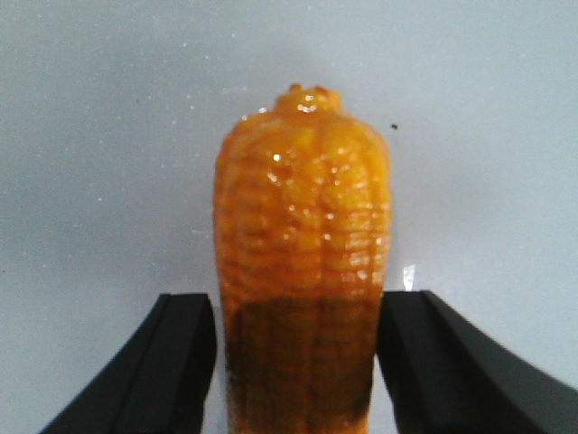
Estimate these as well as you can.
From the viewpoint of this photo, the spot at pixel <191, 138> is 129 millimeters away.
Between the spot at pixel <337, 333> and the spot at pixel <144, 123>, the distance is 79 millimeters.
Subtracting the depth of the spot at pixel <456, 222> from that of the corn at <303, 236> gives -44 millimeters.
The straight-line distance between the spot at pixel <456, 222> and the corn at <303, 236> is 65 millimeters.
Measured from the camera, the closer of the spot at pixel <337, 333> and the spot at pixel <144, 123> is the spot at pixel <337, 333>.
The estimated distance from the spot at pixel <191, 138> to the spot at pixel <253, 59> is 28 millimeters.
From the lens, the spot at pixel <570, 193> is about 133 millimeters away.
